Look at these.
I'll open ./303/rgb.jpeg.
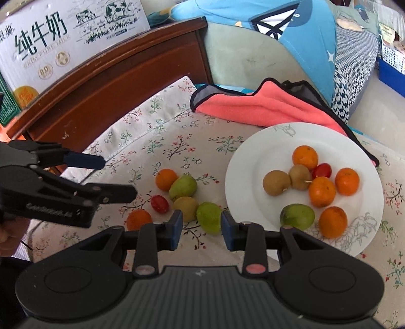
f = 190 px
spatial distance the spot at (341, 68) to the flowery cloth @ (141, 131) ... 50.3cm
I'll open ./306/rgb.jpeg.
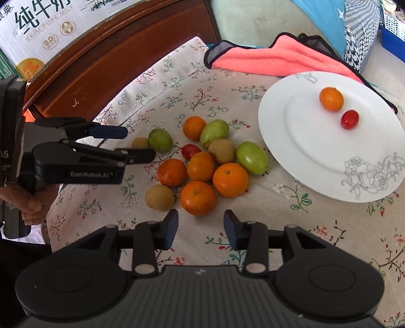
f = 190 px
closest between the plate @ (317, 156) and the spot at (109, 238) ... the spot at (109, 238)
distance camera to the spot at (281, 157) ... 17.0cm
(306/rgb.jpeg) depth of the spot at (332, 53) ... 22.8cm
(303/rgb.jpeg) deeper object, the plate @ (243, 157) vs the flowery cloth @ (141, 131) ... the flowery cloth
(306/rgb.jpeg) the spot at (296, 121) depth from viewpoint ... 19.5cm
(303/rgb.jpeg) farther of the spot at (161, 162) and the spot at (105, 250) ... the spot at (161, 162)
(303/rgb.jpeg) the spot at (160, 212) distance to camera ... 22.0cm
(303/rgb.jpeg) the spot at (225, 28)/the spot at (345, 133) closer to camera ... the spot at (345, 133)
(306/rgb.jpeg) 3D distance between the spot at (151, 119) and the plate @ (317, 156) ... 24.2cm
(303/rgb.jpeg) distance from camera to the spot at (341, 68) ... 31.5cm
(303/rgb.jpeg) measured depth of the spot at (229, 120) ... 32.2cm
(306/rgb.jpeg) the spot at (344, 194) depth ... 13.0cm
